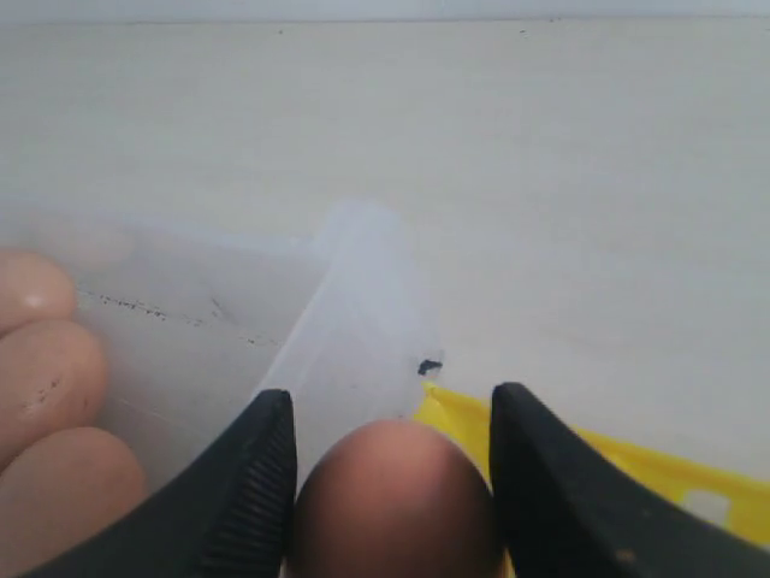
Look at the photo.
How far is the fingertip position from the brown egg at column 394, row 505? A rough figure will do.
Answer:
3 centimeters
